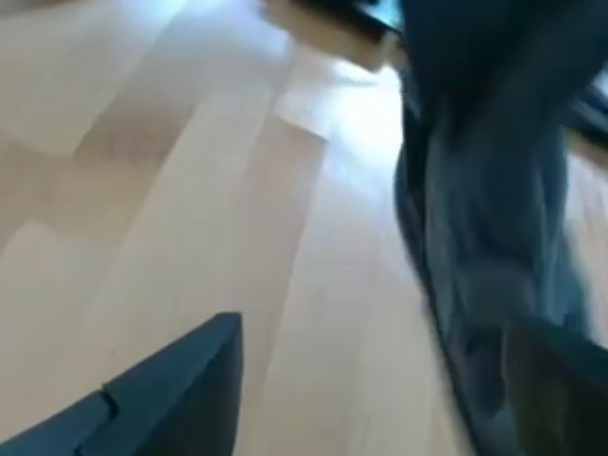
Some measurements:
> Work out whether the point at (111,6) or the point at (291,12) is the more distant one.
the point at (291,12)
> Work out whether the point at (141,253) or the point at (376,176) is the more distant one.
the point at (376,176)
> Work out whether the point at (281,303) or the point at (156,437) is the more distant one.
the point at (281,303)
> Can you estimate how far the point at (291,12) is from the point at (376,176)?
about 20.7 centimeters
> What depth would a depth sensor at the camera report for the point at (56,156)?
about 37.1 centimeters
